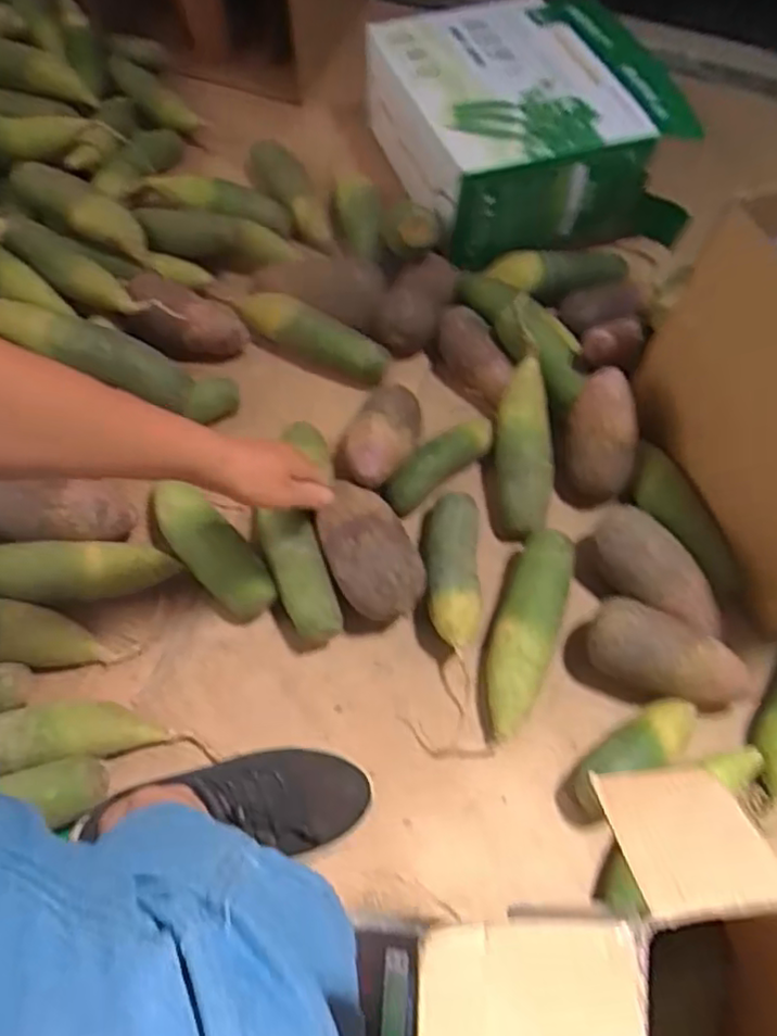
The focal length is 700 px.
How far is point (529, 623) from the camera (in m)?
0.660
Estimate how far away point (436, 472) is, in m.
0.758
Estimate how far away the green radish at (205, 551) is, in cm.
69.4
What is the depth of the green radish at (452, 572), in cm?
71.2
